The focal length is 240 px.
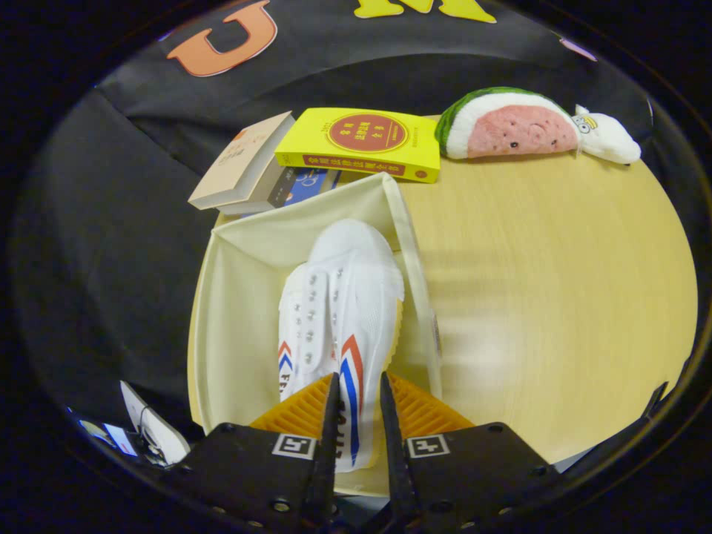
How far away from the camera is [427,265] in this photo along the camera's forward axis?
30.3cm

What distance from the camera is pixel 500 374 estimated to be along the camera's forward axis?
21.2 centimetres

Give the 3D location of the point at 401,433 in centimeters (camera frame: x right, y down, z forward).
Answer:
(1.7, 7.6, 7.1)

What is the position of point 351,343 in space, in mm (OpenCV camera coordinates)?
(-3, 53, 138)

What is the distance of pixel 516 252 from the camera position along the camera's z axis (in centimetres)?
26.4

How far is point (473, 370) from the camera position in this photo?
227mm

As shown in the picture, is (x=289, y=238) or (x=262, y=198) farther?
(x=262, y=198)

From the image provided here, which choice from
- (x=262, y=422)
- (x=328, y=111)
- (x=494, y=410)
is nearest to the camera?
(x=262, y=422)

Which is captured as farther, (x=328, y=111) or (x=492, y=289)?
(x=328, y=111)

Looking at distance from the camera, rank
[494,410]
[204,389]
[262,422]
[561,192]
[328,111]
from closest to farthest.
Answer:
[262,422]
[204,389]
[494,410]
[561,192]
[328,111]

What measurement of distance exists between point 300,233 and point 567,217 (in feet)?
1.244

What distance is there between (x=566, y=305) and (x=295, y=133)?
527mm

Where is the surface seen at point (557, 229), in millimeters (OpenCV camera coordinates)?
(290, -65, 250)

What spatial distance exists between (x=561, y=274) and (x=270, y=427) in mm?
349

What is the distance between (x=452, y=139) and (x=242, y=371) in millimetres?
462

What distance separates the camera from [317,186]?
393 mm

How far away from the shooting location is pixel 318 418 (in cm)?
8.5

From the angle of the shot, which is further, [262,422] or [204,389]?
[204,389]

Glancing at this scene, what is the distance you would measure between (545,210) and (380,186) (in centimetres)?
28.7

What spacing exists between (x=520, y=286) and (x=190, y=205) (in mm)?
1020

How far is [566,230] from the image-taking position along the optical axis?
24.3 centimetres

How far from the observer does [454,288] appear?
0.914 feet

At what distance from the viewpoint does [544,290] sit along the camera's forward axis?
9.07 inches
